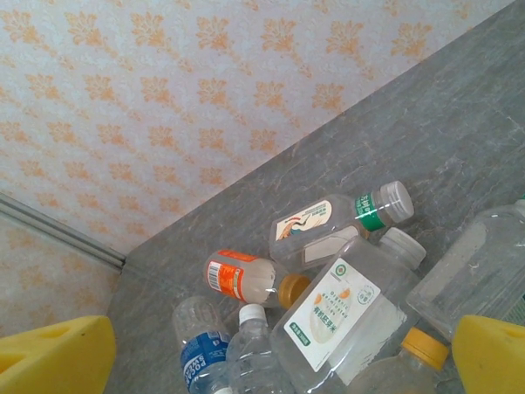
Pushing the small bottle at x=262, y=390 in a straight line until it touches the green-capped bottle at x=497, y=273: which way does the small bottle at x=262, y=390 travel in the camera's view, right or left?
[A] right [B] left
[A]
Which object has less sideways clearance from the picture's right border, the green-capped bottle at x=497, y=273 or the small bottle at x=262, y=390?
[A] the green-capped bottle [B] the small bottle
[A]
If the picture were mirrored top-to-bottom, would the green-capped bottle at x=497, y=273 then sit nearer the top edge than the small bottle at x=262, y=390?
[A] no [B] yes
[A]
